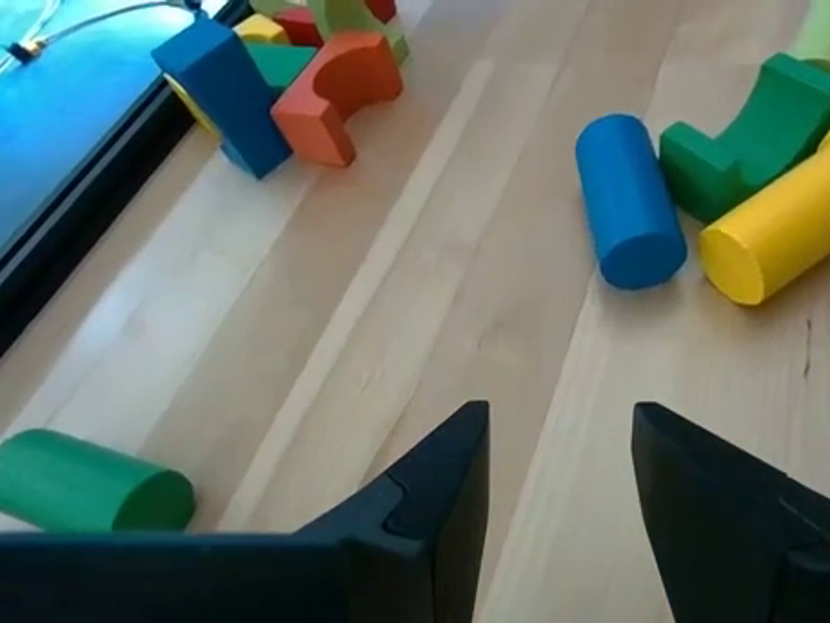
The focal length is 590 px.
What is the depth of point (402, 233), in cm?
24.6
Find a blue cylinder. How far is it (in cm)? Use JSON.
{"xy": [640, 244], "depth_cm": 19.0}
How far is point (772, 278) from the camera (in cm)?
17.9
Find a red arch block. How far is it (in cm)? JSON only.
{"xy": [349, 80], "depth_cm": 28.4}
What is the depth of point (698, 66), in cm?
26.5
